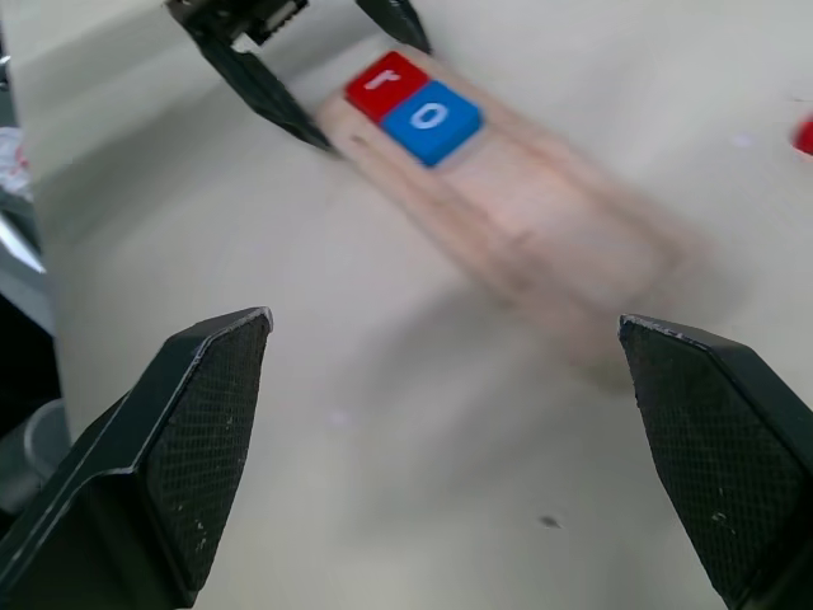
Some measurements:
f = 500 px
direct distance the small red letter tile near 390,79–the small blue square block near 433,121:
0.039 meters.
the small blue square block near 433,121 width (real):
0.035 meters.
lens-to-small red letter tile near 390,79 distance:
0.242 meters.
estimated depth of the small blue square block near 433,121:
0.223 meters.
